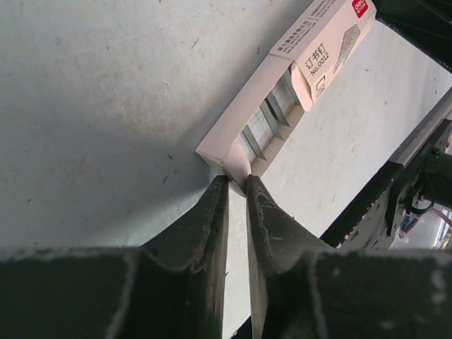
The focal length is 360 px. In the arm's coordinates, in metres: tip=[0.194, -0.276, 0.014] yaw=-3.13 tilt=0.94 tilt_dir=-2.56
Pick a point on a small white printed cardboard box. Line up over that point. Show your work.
Small white printed cardboard box: at (301, 66)
Where the gripper would land: (219, 174)
Error right in the image ≈ 0.029 m
Error up in the image ≈ 0.044 m
Image right, in the arm's axes = (cos(yaw), sin(yaw)) = (cos(-3.13), sin(-3.13)) = (-1.000, -0.012)
Image up, in the arm's axes = (-sin(yaw), cos(yaw)) = (0.012, -1.000)
Move = error right · image right + error up · image up = 0.029 · (-1.000, -0.012) + 0.044 · (0.012, -1.000) = (-0.028, -0.044) m
Goal = tip + move = (0.194, -0.276) + (-0.028, -0.044) = (0.166, -0.320) m
Length of the move = √((-0.028)² + (-0.044)²) = 0.052 m
Lined up before moving (within 0.02 m)? 0.052 ≥ 0.02, so no
